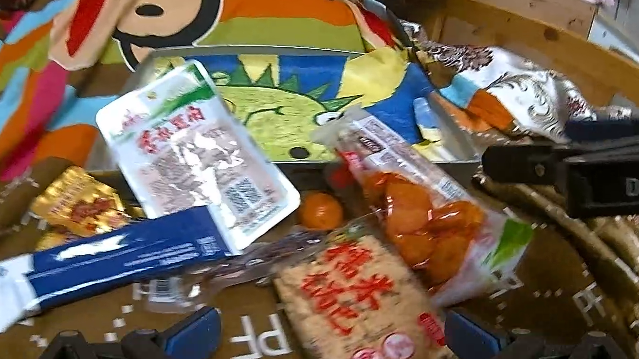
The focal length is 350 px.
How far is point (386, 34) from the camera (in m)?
0.544
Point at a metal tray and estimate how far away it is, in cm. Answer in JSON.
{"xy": [246, 51], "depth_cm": 42.1}
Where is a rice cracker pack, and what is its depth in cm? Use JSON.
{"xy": [359, 314], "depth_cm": 17.6}
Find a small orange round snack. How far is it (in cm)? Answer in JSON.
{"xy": [321, 209], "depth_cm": 25.2}
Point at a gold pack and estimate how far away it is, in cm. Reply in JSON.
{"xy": [77, 204], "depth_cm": 20.3}
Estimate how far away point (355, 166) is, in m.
0.229
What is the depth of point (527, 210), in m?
0.275
